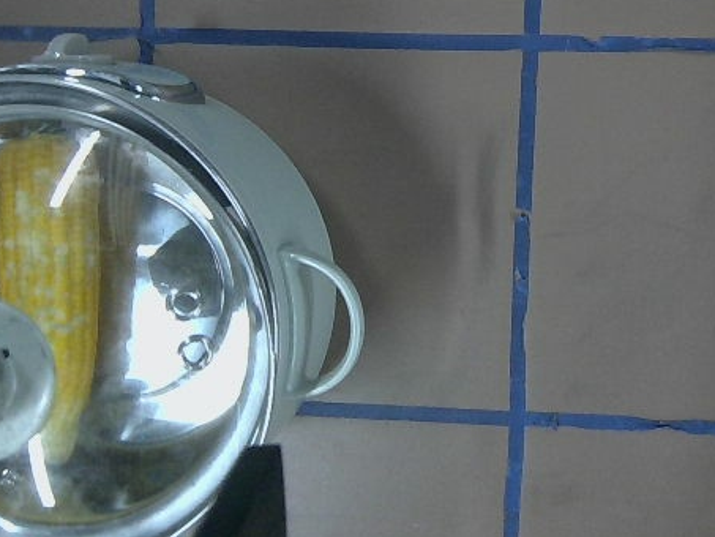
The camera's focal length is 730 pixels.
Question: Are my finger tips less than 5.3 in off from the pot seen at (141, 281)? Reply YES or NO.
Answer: NO

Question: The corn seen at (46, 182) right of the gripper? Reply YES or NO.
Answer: NO

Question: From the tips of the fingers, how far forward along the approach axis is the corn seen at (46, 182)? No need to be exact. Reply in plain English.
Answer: About 9 in along the axis.

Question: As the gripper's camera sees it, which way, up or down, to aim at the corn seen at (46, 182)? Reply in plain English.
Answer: Direction: up.

